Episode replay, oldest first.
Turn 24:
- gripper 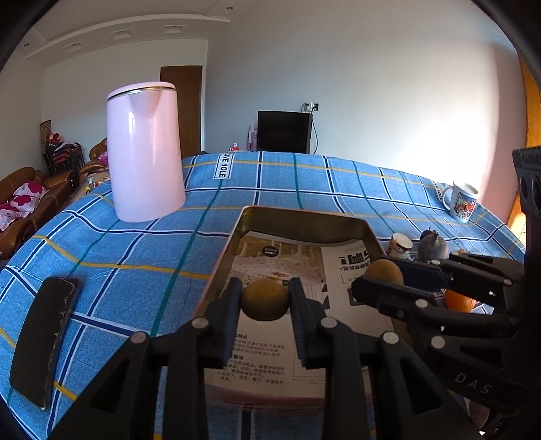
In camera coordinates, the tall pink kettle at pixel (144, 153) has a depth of 246 millimeters.
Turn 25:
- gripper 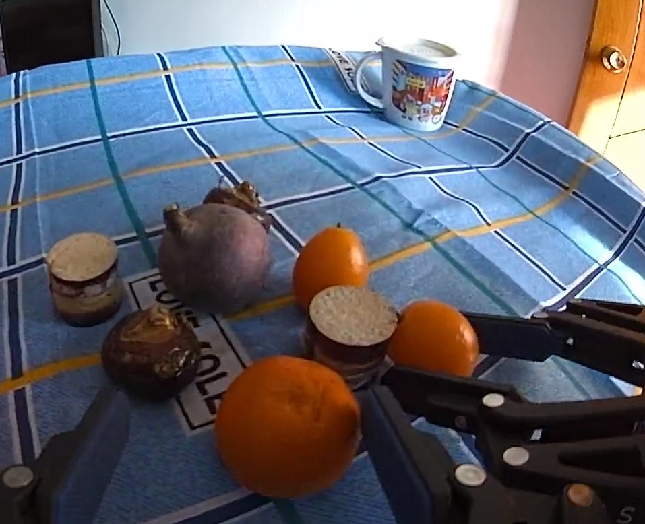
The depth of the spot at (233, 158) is 309 millimeters.
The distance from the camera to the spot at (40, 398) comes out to 123 millimeters.
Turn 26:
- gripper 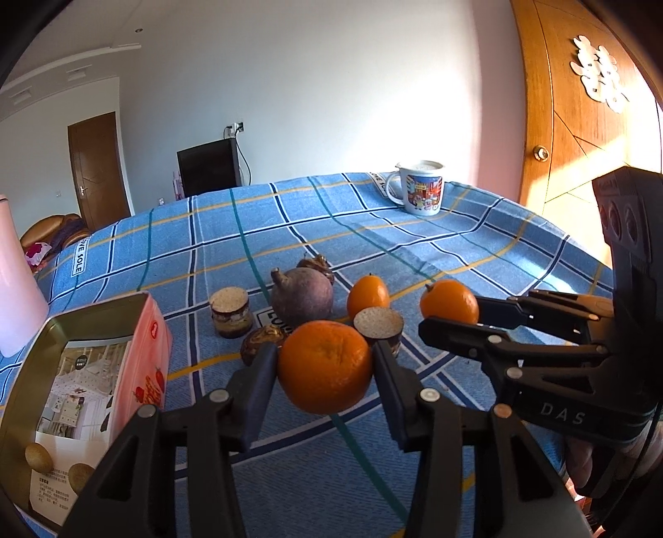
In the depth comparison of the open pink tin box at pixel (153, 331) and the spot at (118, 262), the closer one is the open pink tin box at pixel (153, 331).
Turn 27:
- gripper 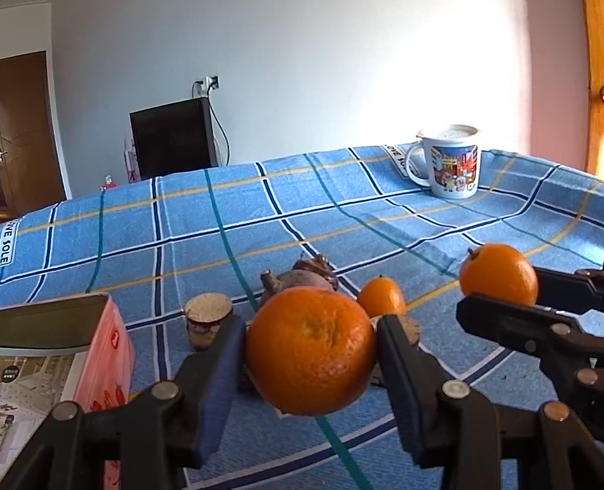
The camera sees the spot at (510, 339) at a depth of 111 millimeters.
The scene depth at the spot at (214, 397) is 79 millimeters.
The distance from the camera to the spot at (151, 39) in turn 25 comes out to 1316 millimeters.
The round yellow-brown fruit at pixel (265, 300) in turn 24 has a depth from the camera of 103 millimeters.
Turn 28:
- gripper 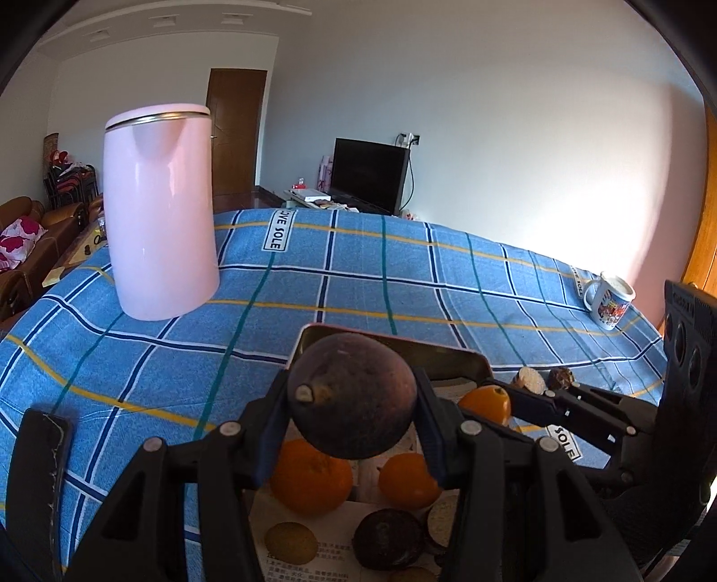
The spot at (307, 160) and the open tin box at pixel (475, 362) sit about 2932 millimeters from each other.
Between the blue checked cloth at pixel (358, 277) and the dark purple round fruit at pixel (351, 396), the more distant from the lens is the blue checked cloth.
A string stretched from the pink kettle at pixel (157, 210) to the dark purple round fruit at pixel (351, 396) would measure 236 millimeters.
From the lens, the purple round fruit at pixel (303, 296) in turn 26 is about 180 millimeters away.
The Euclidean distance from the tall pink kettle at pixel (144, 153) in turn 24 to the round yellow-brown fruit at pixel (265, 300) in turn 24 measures 269 millimeters.
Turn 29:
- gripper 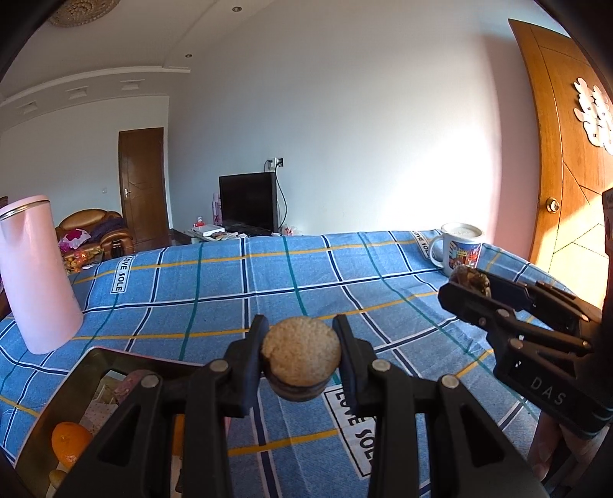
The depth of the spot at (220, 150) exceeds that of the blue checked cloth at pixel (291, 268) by 1794 millimeters.
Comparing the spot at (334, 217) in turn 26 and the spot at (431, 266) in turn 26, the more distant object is the spot at (334, 217) in turn 26.
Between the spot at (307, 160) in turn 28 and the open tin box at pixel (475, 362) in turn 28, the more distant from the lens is the spot at (307, 160) in turn 28.
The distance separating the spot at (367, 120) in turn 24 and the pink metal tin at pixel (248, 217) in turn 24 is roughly 1445 millimeters.
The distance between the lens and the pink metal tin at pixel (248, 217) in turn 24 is 245 millimeters.
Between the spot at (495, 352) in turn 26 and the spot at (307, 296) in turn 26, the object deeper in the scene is the spot at (307, 296) in turn 26.
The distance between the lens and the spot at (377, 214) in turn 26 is 443 millimeters.
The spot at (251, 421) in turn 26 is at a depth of 71 millimeters.
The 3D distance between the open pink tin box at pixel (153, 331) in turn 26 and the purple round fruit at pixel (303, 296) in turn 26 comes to 117 millimeters.
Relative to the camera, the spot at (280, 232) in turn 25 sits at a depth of 240 millimeters.
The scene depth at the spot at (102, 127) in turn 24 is 2500 millimeters.
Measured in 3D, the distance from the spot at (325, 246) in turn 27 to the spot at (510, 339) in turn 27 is 257 millimeters.
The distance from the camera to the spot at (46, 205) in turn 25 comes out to 226 millimeters.
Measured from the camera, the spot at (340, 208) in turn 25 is 267 millimeters away.
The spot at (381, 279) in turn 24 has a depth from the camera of 111 millimeters.
